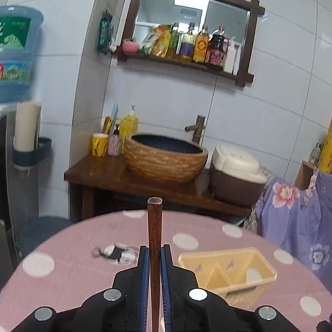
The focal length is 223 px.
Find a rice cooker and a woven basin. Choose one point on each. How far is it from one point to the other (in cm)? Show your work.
Rice cooker: at (237, 176), depth ≈ 78.6 cm
Woven basin: at (165, 159), depth ≈ 83.9 cm
Gap across the image ≈ 27.4 cm
Depth gap = 83.9 - 78.6 = 5.3 cm
Distance = √(gap across the image² + depth gap²) = √(27.4² + 5.3²) = 27.9 cm
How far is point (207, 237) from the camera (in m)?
0.619
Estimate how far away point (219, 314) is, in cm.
6.5
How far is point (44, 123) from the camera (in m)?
0.837
